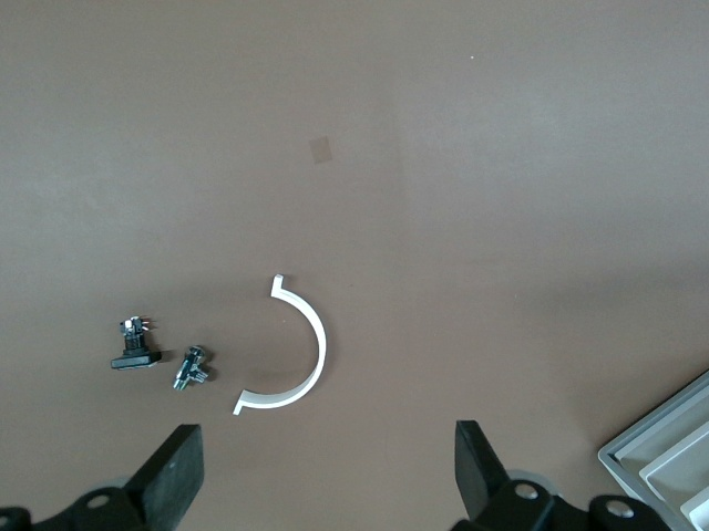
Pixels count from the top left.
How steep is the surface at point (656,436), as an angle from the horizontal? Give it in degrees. 58 deg
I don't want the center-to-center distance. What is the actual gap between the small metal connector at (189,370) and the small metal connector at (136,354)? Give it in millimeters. 27 millimetres
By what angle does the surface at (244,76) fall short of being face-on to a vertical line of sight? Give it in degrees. 0 deg
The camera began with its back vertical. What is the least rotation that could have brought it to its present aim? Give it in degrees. 81 deg
